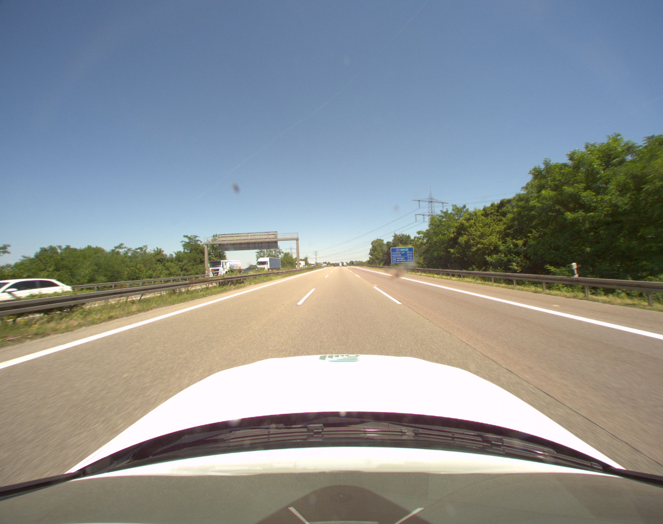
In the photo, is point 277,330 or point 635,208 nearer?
point 277,330

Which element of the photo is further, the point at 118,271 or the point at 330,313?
the point at 118,271

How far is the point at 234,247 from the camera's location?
5158 cm

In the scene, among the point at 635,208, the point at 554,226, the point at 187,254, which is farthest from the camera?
the point at 187,254

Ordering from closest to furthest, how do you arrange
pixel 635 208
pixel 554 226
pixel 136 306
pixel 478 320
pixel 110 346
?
pixel 110 346 < pixel 478 320 < pixel 136 306 < pixel 635 208 < pixel 554 226

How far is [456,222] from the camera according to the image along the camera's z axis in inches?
1280

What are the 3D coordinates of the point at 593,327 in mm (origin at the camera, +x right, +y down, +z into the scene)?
(5583, 1437, 5380)

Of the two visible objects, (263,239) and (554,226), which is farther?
(263,239)

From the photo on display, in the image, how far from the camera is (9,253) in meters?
21.5

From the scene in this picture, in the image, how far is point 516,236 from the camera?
21851 mm

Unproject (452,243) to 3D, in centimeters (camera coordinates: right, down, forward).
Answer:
(1667, -237, 3568)

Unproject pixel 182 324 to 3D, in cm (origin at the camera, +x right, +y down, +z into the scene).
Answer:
(-410, 168, 662)

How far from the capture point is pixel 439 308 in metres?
7.93

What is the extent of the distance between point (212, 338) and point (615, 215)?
64.4 ft

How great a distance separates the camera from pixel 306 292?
13129mm

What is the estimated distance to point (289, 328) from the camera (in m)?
5.85

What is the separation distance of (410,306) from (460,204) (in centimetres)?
3241

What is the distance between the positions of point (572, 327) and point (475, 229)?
22786 millimetres

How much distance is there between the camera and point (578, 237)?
47.0ft

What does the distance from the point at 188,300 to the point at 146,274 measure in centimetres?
3349

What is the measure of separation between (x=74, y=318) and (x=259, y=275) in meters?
17.3

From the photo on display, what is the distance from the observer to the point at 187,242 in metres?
53.1

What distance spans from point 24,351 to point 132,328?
1.69 meters
